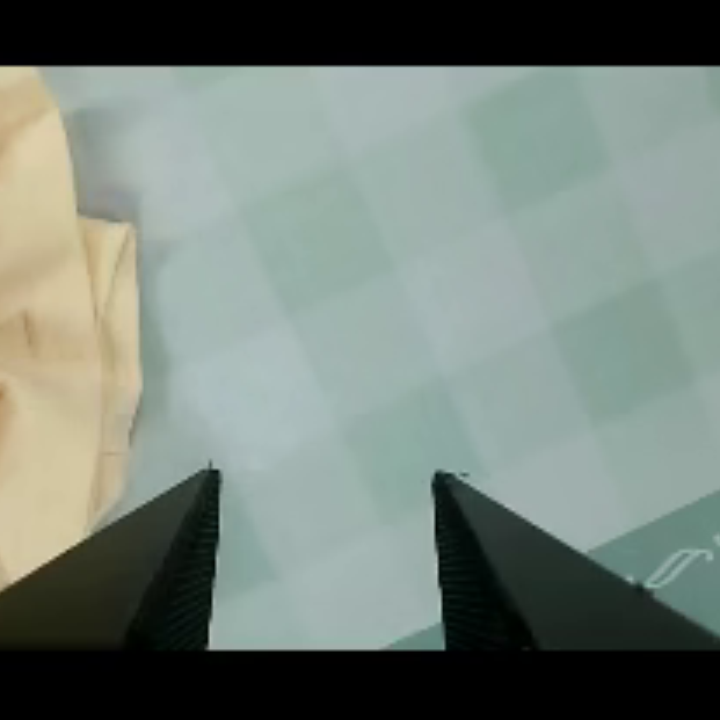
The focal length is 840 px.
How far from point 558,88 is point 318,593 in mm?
185

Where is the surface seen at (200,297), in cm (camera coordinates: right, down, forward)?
(-5.2, -2.0, 27.0)

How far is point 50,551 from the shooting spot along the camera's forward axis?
253 millimetres

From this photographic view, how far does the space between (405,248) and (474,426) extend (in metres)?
0.064

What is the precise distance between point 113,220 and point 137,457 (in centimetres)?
7.7

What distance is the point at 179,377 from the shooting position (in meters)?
0.271

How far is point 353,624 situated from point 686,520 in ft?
0.399

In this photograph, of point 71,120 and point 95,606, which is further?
point 71,120

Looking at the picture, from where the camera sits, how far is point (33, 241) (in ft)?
0.809

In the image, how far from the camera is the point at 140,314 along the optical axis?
269mm

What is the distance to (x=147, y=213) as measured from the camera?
0.266m

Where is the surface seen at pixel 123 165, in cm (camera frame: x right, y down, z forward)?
(-7.5, -6.2, 26.4)

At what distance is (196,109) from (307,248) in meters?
0.056

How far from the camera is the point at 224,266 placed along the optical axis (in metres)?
0.270

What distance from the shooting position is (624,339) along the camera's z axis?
284mm

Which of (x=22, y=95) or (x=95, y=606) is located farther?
(x=22, y=95)

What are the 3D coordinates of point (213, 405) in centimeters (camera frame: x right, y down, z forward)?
(-4.8, 1.5, 27.3)

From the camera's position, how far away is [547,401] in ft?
0.932

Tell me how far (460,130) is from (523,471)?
0.379 ft

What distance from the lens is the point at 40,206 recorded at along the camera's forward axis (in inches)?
9.66

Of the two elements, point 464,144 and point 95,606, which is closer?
point 95,606
